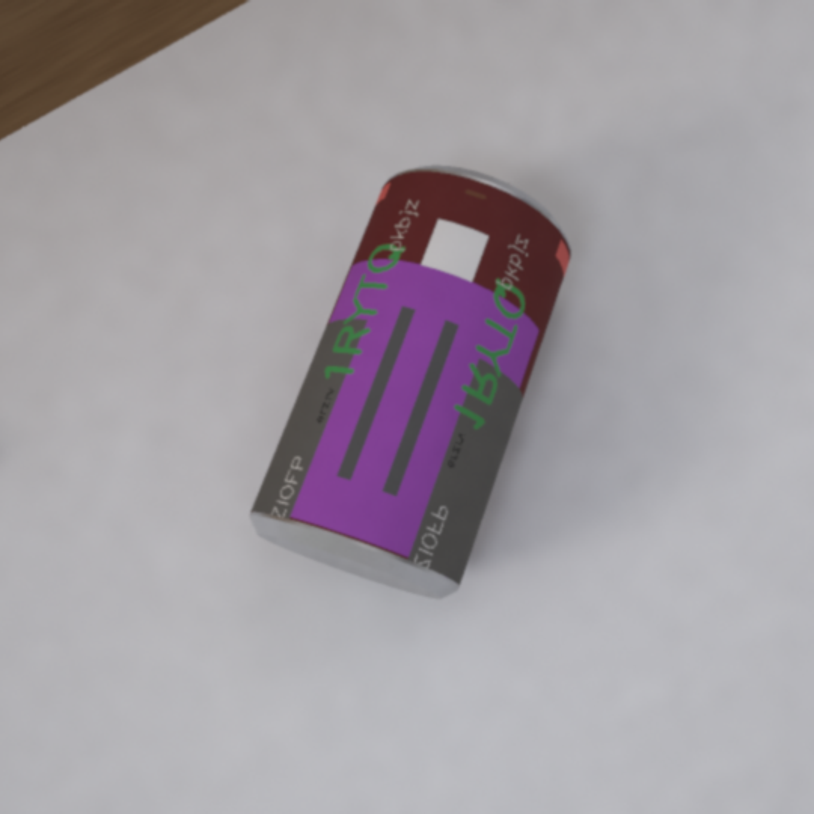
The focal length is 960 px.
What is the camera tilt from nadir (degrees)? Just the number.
18

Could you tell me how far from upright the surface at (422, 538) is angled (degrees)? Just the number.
48

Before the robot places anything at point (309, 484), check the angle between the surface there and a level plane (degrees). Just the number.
21

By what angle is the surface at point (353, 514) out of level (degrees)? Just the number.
6

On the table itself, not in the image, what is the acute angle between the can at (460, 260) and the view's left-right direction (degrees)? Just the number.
70

